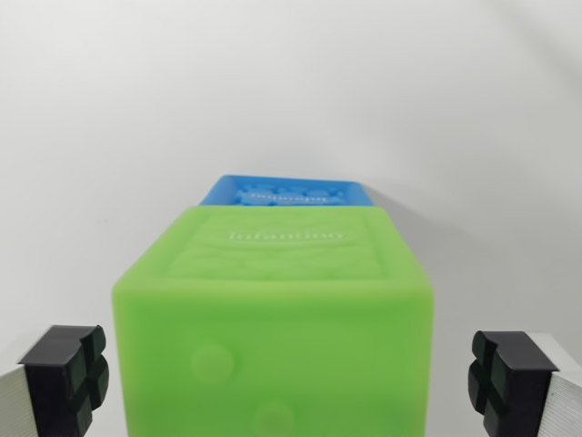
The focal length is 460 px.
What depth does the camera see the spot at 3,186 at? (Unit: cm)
17.5cm.
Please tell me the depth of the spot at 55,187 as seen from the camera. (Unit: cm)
17.5cm.
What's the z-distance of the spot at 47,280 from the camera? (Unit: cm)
18.6cm.
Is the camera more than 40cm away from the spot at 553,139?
No.
